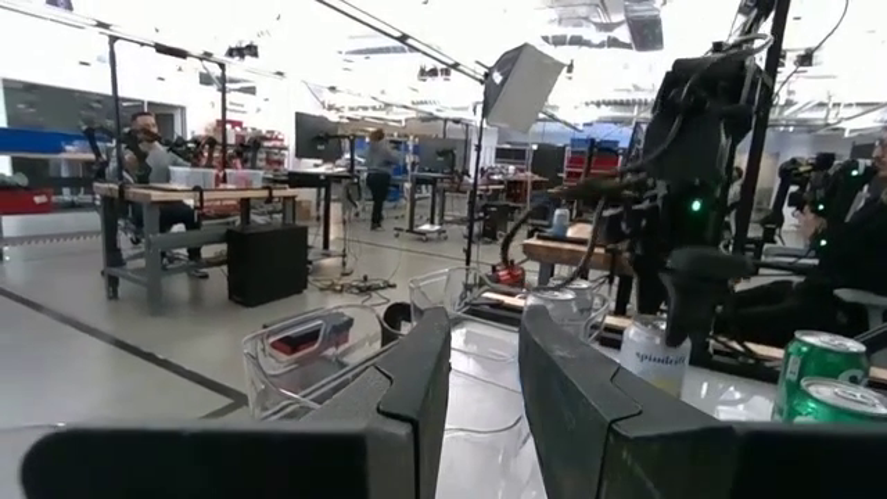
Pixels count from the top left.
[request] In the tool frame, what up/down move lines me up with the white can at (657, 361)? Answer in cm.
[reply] It's 18.4 centimeters down in the gripper's frame.
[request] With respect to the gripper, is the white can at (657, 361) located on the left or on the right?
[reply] right
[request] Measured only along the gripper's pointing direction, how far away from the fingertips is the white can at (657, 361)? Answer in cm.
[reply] Looks like 26.6 centimeters.
